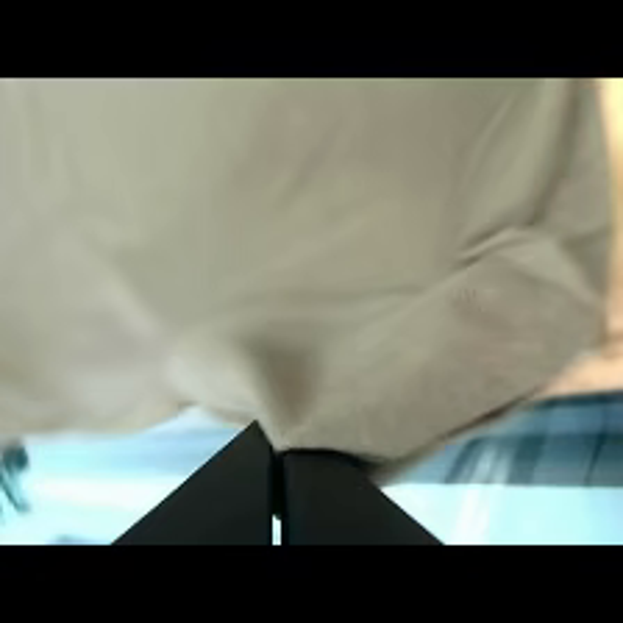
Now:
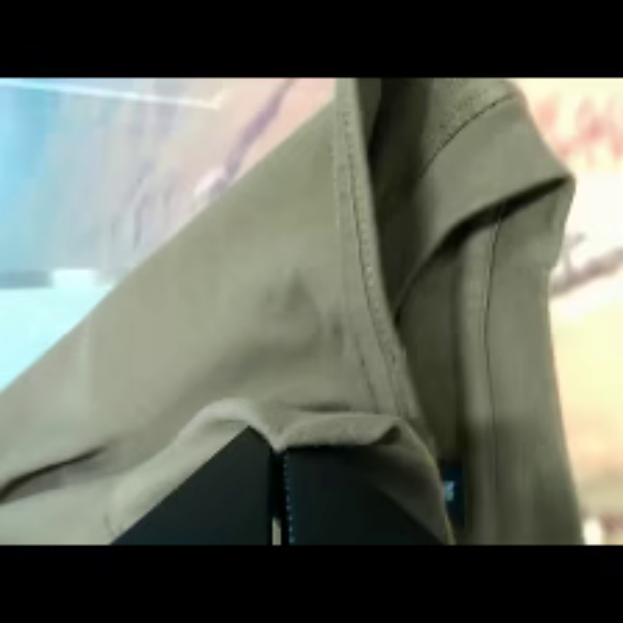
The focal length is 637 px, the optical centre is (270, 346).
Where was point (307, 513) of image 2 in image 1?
on the gripper
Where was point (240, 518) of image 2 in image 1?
on the gripper
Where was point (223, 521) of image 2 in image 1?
on the gripper
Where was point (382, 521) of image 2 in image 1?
on the gripper
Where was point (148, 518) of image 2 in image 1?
on the gripper
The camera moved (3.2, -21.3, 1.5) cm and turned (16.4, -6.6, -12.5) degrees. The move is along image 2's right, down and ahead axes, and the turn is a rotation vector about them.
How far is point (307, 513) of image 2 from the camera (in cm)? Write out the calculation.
Match in image 1: it moves with the camera, so can't triangulate
Depth by eye ≈ 13.8 cm
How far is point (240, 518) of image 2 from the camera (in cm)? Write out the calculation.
Match in image 1: it moves with the camera, so can't triangulate
Depth by eye ≈ 13.1 cm
